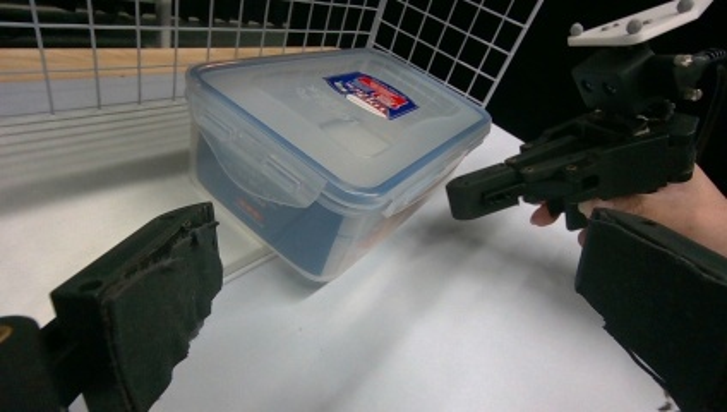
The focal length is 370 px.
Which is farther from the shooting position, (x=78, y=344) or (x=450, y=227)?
(x=450, y=227)

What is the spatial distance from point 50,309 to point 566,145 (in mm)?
274

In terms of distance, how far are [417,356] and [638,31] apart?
0.20 meters

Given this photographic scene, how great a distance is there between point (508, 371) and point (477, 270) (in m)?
0.08

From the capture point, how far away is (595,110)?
231 millimetres

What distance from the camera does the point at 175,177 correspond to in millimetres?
222

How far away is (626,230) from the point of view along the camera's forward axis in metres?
0.08

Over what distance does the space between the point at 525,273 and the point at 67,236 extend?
11.40 inches

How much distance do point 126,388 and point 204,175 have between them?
167mm

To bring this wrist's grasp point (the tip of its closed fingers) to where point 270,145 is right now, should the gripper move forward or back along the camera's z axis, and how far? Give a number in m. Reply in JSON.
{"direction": "forward", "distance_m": 0.054}

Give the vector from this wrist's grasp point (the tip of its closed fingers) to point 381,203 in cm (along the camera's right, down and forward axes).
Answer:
(-0.2, -0.9, 5.2)

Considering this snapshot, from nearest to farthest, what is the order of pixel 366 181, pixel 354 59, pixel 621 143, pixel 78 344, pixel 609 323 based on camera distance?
pixel 78 344 < pixel 609 323 < pixel 366 181 < pixel 621 143 < pixel 354 59

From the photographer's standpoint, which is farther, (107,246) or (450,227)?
(450,227)

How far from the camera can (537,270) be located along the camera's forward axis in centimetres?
29.5

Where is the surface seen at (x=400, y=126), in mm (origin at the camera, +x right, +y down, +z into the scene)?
(21, -47, 217)

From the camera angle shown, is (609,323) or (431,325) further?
(431,325)

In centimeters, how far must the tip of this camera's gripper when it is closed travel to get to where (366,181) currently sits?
5.8

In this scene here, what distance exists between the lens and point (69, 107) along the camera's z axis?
0.24 meters

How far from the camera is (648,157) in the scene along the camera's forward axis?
0.19 metres

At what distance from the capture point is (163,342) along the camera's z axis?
0.06 meters

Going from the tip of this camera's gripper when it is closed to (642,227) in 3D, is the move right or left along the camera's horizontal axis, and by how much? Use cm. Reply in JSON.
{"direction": "right", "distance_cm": 4.7}

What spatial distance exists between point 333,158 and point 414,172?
4.2 centimetres

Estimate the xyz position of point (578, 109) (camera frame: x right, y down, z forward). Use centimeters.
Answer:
(36.7, -16.6, 63.1)

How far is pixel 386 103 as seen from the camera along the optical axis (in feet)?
0.76

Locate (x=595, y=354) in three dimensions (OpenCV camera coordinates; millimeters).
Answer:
(153, 98, 244)

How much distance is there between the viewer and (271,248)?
0.643ft

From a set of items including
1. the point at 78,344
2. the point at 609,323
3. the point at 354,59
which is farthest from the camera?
the point at 354,59
